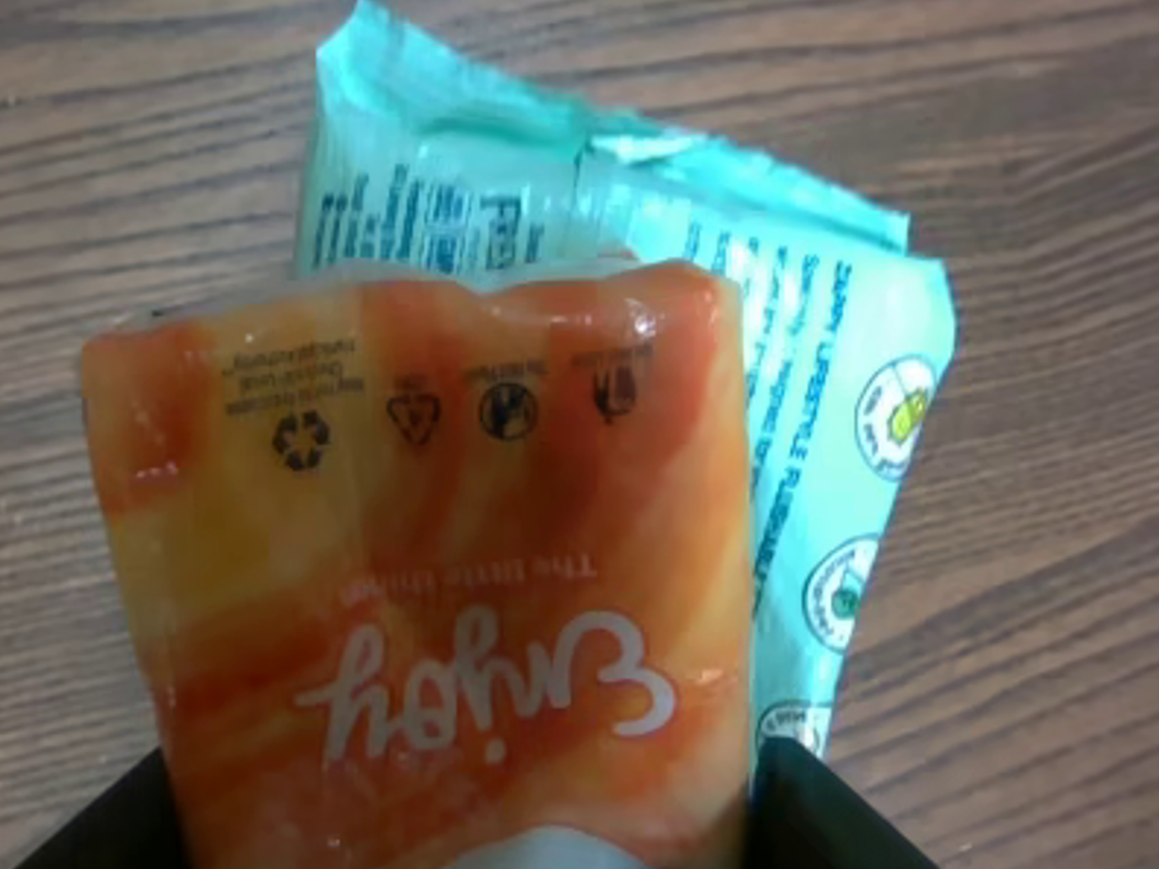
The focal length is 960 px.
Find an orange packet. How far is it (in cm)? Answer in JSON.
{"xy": [419, 469], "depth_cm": 7.4}
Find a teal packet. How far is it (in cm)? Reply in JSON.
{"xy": [478, 179], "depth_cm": 9.7}
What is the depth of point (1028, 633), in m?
0.230
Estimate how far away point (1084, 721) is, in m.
0.234
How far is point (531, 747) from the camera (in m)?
0.077
